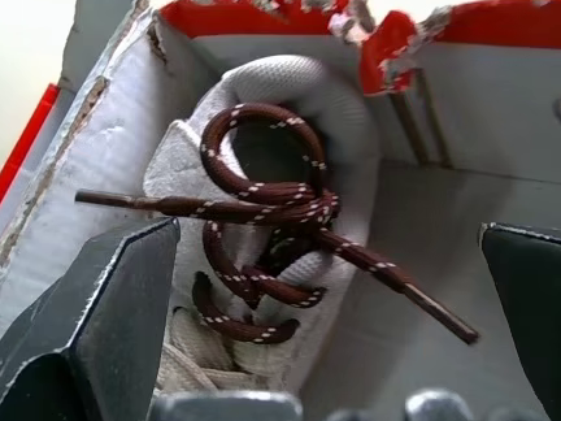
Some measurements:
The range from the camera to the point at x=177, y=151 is 5.5 in.
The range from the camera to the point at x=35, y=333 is 2.4 in.
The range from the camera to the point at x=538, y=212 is 5.3 in.
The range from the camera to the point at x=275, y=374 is 5.5 in.
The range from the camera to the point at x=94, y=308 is 2.5 in.
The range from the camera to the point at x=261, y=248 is 5.3 in.
